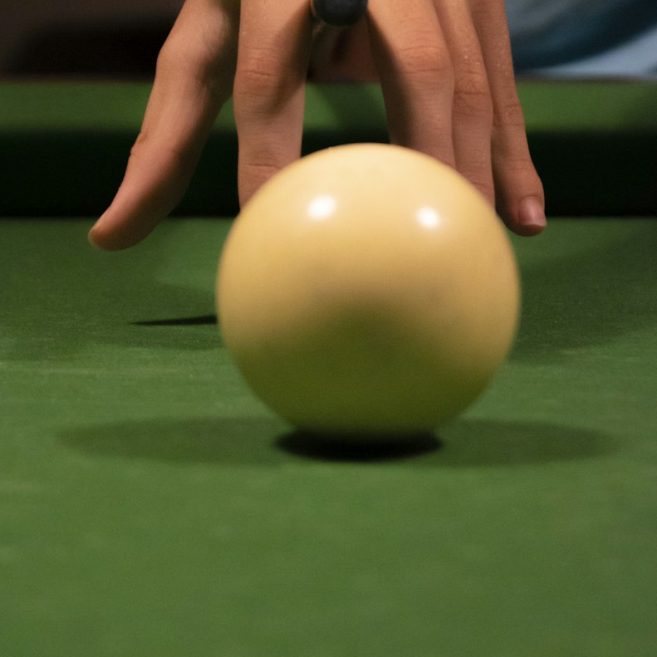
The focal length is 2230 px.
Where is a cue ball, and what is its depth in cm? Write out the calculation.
Position in the image: (368, 291)
Endpoints: (219, 277), (517, 309)
Size in pixels = √((517 - 219)² + (309 - 277)²) = 300 px
Physical size ≈ 5.7 cm
Distance = focal length × physical size / size in pixels = 2230 × 5.7 / 300 = 42.4 cm
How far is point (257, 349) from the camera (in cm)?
42.4
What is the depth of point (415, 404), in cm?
41.8
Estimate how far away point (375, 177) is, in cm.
43.3
